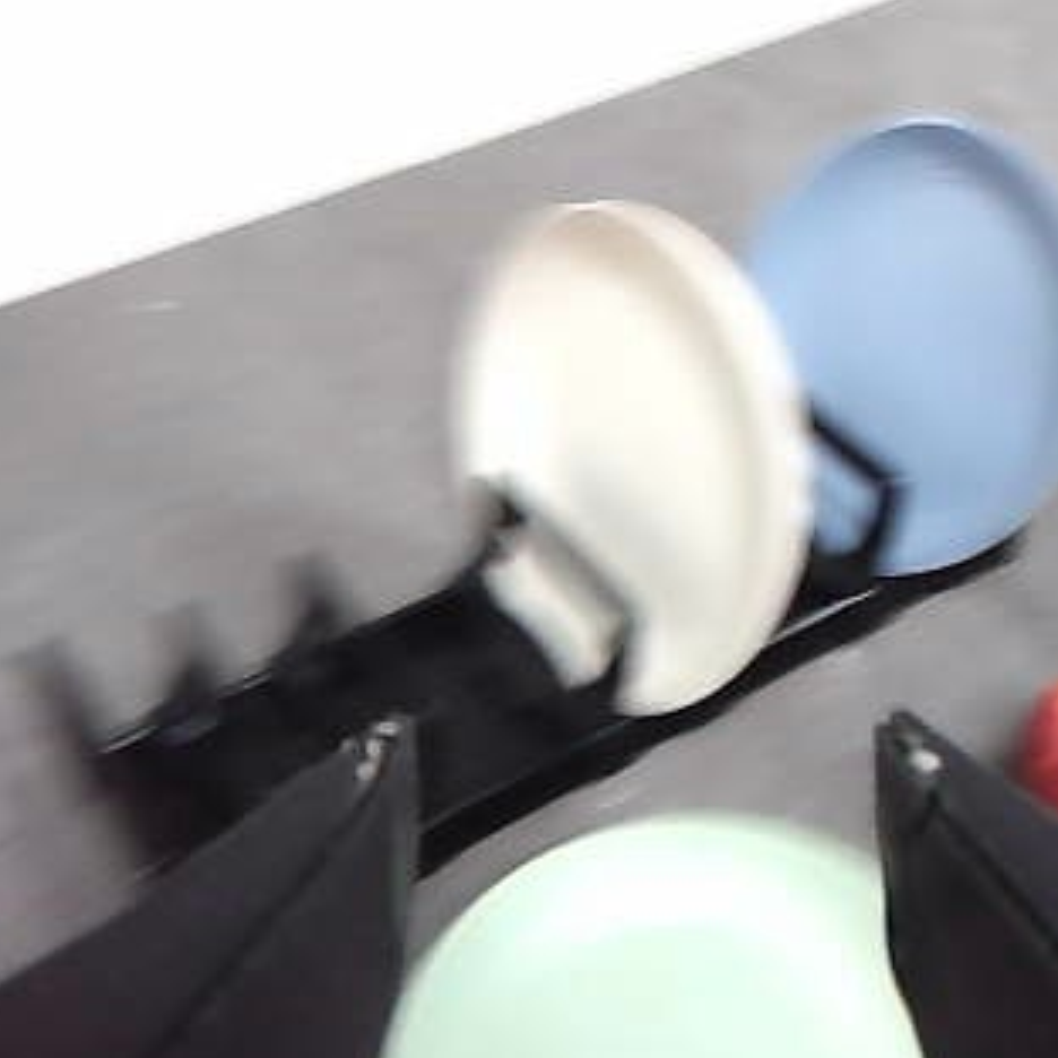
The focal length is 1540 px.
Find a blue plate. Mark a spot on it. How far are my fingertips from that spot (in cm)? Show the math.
Where the fingertips would meet: at (647, 768), depth ≈ 13.3 cm
Blue plate: at (930, 276), depth ≈ 67.4 cm
Forward = object depth − fingertip depth = 67.4 − 13.3 = 54.1 cm
Right of the fingertips ≈ 12.4 cm
Down from the fingertips ≈ -10.6 cm
Straight-line distance = √(forward² + right² + down²) = √(54.1² + 12.4² + (-10.6)²) = 56.5 cm
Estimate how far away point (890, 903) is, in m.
0.125
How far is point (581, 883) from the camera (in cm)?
55.4
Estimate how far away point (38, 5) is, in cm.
78.4
